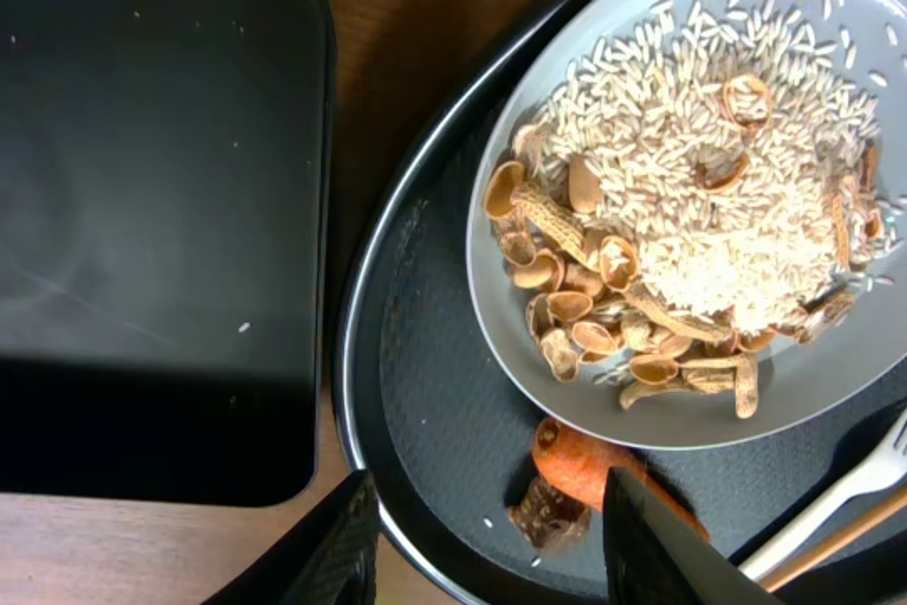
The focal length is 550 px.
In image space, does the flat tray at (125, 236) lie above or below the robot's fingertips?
Above.
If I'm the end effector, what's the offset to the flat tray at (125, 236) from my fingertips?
Left 0.131 m, up 0.010 m, forward 0.110 m.
